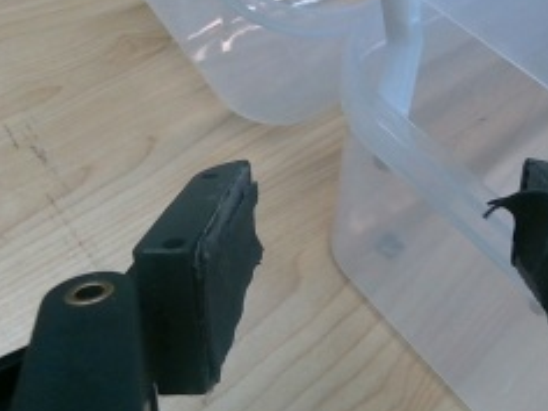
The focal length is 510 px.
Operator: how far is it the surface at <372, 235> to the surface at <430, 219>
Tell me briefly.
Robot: Roughly 31 millimeters in a straight line.
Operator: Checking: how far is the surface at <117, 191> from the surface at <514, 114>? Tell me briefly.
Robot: Around 215 millimeters.
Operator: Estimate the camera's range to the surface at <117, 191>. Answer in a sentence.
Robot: The depth is 243 millimeters.
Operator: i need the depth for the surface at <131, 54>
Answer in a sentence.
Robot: It's 295 millimeters away.
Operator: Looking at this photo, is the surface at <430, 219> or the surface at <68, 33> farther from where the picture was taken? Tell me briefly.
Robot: Farther: the surface at <68, 33>
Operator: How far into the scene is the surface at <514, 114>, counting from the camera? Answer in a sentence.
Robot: I'd estimate 272 millimeters.
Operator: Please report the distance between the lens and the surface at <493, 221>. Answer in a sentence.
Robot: The depth is 106 millimeters.
